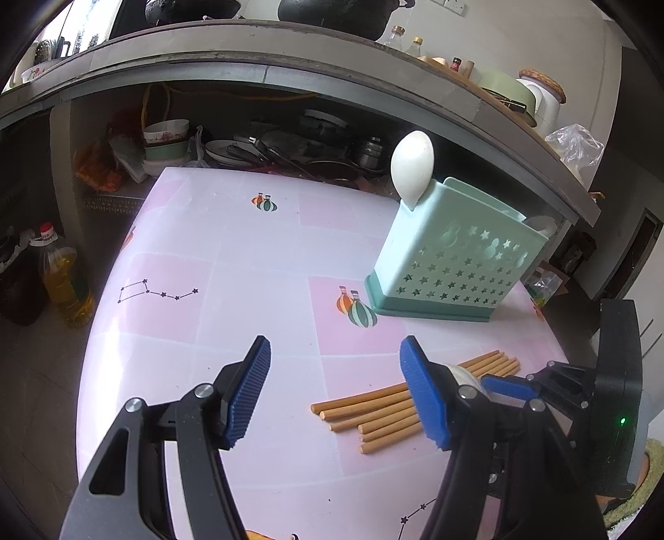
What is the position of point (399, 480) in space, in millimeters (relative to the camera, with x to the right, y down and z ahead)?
(46, 140, 132)

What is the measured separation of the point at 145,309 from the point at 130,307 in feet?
0.052

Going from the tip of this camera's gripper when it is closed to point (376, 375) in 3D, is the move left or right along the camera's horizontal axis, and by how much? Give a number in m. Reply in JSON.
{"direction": "right", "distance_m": 0.037}

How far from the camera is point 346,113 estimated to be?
2.309 feet

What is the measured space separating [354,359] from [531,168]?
0.552 meters

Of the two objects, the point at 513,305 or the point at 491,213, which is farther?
the point at 513,305

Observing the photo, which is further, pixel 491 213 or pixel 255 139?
pixel 255 139

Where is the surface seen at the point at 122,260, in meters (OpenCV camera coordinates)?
(-0.225, -0.021, 0.205)

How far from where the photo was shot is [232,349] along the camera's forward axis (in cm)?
17.9

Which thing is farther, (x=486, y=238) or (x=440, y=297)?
(x=440, y=297)

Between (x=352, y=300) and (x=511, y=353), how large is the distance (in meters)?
0.228

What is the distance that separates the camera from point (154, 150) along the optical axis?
514 millimetres

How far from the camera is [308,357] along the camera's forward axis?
0.195m

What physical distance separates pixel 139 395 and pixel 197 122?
0.985 m

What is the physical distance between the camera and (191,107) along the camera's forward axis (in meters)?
0.694

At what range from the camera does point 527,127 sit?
33.8 centimetres

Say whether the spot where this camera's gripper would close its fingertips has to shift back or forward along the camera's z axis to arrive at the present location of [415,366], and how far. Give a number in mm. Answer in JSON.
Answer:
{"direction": "back", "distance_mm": 34}

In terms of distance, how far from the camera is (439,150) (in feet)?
2.696

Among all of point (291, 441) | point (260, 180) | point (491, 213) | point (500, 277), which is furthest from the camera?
point (260, 180)

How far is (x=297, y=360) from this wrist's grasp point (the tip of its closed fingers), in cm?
7.1

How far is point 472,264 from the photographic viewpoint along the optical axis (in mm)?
230

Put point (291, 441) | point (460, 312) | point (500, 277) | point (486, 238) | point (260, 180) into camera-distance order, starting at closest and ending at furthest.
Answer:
1. point (291, 441)
2. point (486, 238)
3. point (500, 277)
4. point (460, 312)
5. point (260, 180)

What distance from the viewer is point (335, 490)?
0.120 m

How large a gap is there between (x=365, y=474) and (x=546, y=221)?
0.326 m

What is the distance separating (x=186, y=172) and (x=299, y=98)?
0.509 meters

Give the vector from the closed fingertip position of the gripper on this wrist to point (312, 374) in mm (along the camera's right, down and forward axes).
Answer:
(-15, 37, 54)

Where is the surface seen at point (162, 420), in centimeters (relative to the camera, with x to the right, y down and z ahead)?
(-5.8, 4.8, 6.3)
